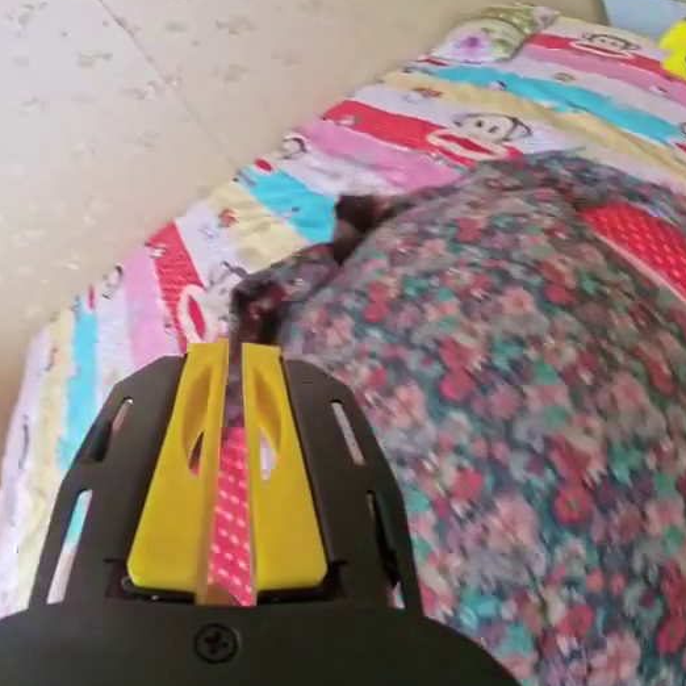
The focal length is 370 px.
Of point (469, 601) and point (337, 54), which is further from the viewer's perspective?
point (337, 54)

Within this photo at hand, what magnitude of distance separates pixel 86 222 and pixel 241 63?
0.769 metres

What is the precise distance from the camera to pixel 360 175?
85.7 cm

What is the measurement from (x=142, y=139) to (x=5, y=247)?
25.35 inches

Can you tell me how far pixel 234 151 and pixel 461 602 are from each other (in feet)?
4.401

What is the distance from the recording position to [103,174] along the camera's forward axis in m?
0.988

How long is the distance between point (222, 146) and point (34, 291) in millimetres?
907

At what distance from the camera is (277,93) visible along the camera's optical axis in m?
1.104

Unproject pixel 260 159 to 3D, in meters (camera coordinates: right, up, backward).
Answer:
(-0.243, 0.610, -1.134)

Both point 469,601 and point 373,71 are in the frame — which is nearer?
point 469,601

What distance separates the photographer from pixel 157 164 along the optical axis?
3.494 feet

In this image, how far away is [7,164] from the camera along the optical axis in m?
0.785

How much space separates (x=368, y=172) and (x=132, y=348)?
72.0 centimetres

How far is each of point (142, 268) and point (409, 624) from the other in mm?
1199

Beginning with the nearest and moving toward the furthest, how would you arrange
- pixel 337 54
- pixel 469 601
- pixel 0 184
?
pixel 469 601 → pixel 0 184 → pixel 337 54

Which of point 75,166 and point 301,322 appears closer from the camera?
point 301,322

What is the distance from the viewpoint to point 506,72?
896mm

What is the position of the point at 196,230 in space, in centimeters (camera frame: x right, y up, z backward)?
(-42.0, 34.0, -101.6)

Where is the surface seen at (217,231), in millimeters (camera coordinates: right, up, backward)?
(-332, 310, -956)

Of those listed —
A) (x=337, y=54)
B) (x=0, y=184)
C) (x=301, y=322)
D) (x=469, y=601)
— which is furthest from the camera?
(x=337, y=54)

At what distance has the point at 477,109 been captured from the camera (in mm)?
840

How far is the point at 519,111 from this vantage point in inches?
30.55

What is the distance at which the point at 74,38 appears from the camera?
0.686m
